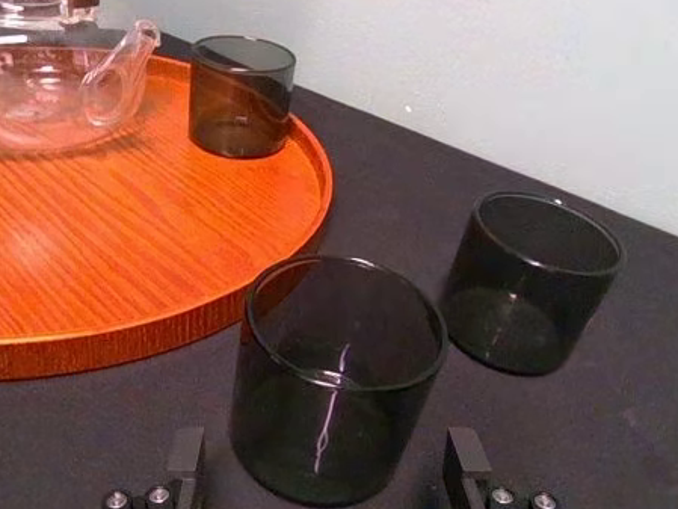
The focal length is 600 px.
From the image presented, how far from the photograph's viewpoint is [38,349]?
209mm

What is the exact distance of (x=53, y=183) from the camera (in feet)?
1.056

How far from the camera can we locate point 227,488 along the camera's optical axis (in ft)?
0.642

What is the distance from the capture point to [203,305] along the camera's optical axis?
9.52 inches

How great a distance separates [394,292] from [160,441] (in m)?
0.099

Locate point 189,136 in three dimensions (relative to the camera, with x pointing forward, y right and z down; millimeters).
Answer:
(396, -101, -79)

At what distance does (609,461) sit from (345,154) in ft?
0.886

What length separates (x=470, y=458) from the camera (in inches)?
6.54

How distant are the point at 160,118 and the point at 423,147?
0.199m

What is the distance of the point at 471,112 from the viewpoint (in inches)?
18.79

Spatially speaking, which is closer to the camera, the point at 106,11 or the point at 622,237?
the point at 106,11

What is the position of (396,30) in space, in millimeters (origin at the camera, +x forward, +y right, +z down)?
(482, 45, -179)

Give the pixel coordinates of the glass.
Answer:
(339, 381)

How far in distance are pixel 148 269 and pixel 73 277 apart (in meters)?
0.034

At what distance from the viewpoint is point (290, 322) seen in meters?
0.228

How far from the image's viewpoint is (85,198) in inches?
12.46

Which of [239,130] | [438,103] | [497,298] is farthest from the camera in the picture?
[438,103]

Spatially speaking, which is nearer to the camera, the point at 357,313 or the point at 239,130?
the point at 357,313
